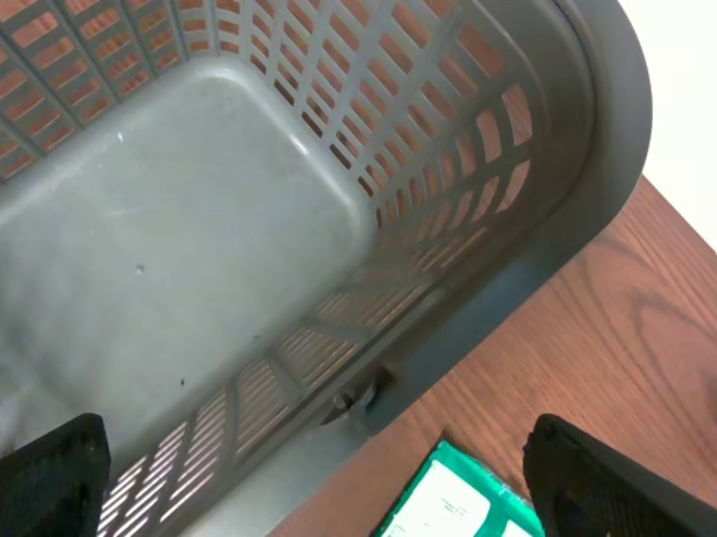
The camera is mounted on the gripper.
Tool frame: the green packet's up/down offset from the tool axis? Round it. 28 centimeters down
which way to nudge the arm for the green packet, left or right right
How far do I shift left or right to line up with the grey basket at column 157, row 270? Round it. 13 centimeters to the left
Determine the axial distance between the fingertips and the green packet. Round it. approx. 21 centimeters
The grey basket is how far from the camera? Round it. approx. 41 centimeters
